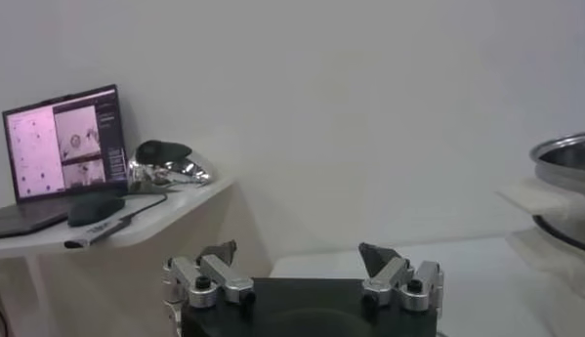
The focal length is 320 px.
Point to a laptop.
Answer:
[58, 149]

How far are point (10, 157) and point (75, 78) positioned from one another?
26.8cm

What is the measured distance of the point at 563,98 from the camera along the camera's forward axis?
1.973 feet

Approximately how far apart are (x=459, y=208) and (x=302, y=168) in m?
0.34

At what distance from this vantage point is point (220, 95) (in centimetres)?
70.8

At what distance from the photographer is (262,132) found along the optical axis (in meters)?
0.71

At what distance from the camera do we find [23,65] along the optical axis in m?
0.78

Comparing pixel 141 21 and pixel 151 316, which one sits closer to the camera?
pixel 141 21

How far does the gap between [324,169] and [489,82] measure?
1.180ft

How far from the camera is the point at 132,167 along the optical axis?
2.257 feet

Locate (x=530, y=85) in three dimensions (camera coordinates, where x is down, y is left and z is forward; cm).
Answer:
(-15.6, -44.9, 60.6)

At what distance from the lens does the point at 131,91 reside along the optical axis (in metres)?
0.74

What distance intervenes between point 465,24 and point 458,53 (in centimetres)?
5.1

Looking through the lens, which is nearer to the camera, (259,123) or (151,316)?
(259,123)

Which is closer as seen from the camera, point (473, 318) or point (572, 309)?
point (572, 309)

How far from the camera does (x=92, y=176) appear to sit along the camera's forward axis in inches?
29.17

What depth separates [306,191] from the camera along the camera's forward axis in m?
0.71

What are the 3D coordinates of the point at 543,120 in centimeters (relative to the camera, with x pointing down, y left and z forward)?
(-9.1, -47.8, 61.3)
